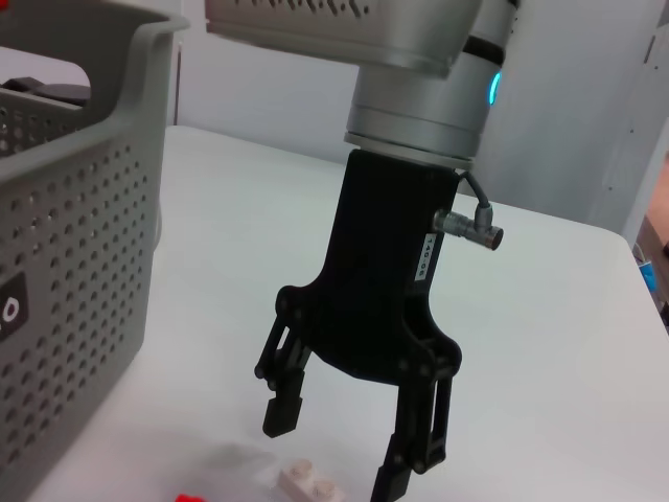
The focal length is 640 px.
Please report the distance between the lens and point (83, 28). It's about 35.7 centimeters away.
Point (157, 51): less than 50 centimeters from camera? Yep.
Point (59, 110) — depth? Around 38.1 centimeters.
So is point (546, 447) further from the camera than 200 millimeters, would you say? Yep.
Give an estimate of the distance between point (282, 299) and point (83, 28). Looks like 19.5 centimeters.
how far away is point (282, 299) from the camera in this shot Looks like 29.9 centimeters.
